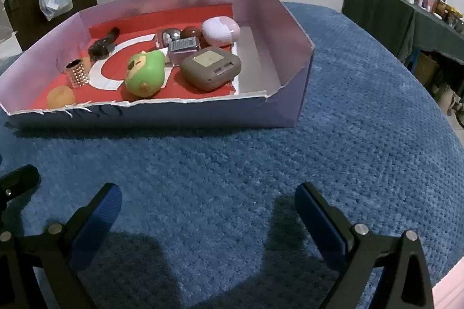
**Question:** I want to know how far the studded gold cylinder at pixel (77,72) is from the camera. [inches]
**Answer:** 8.3 inches

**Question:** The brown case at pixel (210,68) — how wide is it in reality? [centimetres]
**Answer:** 5.1 centimetres

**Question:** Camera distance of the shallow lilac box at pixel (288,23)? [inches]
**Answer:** 5.8 inches

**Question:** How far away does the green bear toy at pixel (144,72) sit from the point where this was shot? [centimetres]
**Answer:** 17.1 centimetres

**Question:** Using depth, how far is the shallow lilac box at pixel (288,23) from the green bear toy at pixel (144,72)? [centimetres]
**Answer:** 12.8 centimetres

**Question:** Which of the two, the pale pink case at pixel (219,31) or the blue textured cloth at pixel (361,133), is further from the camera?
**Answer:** The pale pink case

